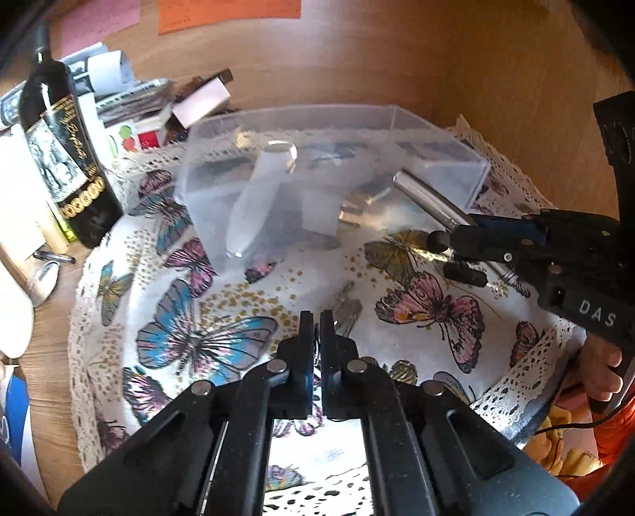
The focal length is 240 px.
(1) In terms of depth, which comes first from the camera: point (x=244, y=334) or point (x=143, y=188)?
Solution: point (x=244, y=334)
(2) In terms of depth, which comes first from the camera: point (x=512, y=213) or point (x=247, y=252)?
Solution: point (x=247, y=252)
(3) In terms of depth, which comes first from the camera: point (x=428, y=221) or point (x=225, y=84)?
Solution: point (x=428, y=221)
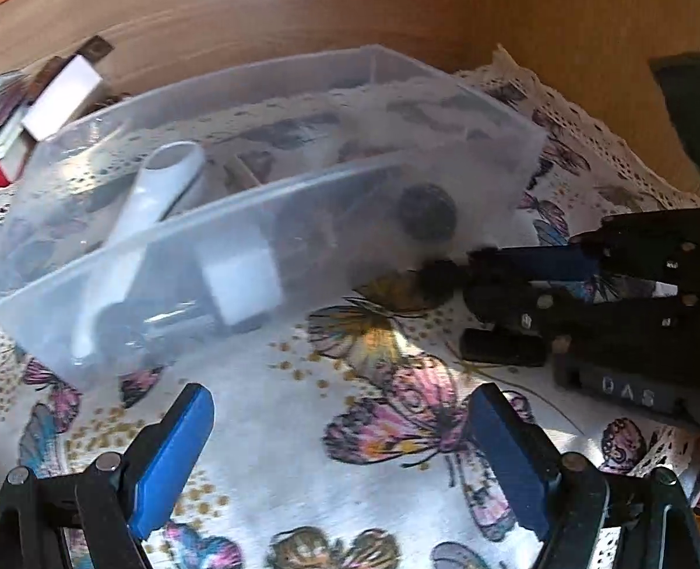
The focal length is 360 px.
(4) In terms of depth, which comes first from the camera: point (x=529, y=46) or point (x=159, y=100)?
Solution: point (x=159, y=100)
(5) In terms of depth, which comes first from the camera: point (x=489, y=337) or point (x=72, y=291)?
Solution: point (x=72, y=291)
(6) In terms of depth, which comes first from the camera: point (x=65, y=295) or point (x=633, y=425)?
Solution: point (x=65, y=295)
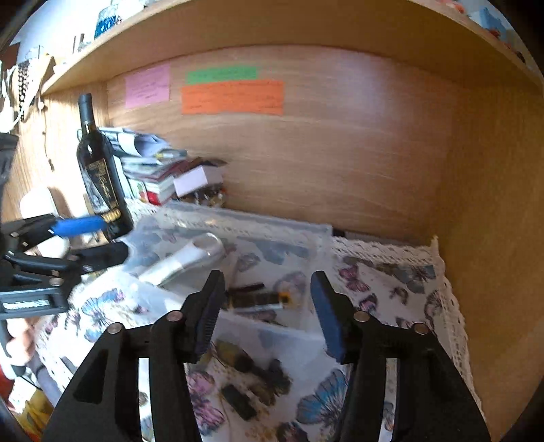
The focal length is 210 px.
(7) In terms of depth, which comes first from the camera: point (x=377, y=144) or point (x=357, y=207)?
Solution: point (x=377, y=144)
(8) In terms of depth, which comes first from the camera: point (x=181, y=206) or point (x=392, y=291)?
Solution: point (x=392, y=291)
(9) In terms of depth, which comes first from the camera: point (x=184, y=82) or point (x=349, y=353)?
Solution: point (x=349, y=353)
